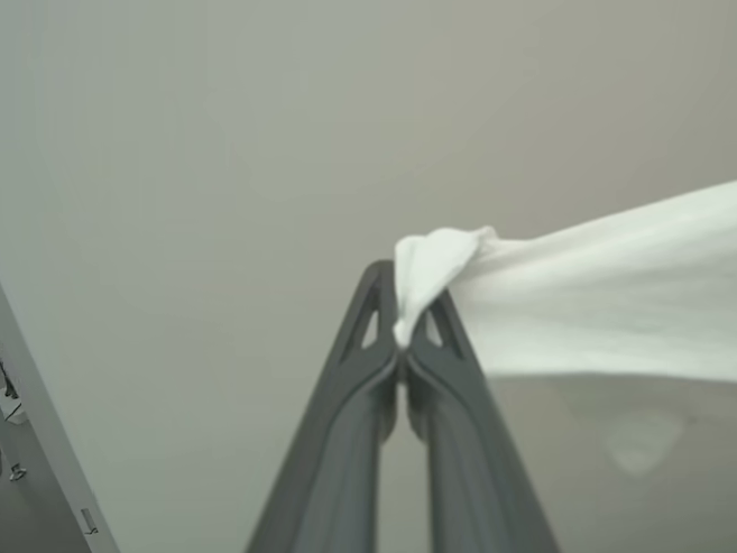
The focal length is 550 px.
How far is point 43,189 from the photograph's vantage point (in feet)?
1.300

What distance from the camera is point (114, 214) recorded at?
410mm

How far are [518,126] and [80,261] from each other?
1.153ft

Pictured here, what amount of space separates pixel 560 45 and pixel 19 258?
1.420 ft

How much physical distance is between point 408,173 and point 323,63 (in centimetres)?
9.9

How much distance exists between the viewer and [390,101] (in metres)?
0.378

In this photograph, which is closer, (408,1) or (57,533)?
(408,1)

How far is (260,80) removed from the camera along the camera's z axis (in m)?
0.366

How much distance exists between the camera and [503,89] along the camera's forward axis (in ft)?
1.242

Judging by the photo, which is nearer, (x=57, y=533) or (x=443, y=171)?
(x=443, y=171)

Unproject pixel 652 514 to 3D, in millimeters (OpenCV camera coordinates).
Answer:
(292, 244, 567)

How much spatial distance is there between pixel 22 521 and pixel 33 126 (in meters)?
1.222

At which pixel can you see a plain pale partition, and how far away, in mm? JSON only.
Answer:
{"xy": [448, 24], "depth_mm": 357}

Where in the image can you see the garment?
[728, 282]

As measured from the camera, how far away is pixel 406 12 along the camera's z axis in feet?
1.158

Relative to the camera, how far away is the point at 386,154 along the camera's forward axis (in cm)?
39.6

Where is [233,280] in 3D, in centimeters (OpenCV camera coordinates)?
(-10.9, 0.3, 44.5)

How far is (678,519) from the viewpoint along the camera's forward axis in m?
0.572

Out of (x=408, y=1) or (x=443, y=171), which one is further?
(x=443, y=171)
